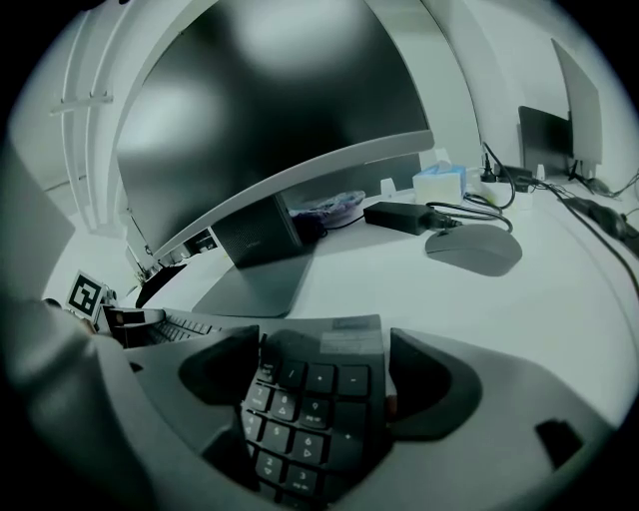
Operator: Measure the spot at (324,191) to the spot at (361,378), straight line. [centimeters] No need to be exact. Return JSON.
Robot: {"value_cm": 46}
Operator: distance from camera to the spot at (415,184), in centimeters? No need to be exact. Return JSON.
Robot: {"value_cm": 28}
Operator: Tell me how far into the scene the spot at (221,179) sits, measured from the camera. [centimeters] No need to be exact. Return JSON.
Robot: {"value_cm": 14}
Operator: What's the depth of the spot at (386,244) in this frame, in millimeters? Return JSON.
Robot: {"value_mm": 213}
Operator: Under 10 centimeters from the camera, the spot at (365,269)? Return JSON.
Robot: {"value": false}
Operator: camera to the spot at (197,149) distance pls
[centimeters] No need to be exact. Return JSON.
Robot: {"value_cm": 12}
